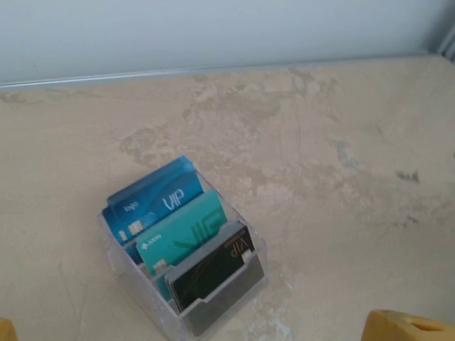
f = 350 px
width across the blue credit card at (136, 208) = 3.7 cm
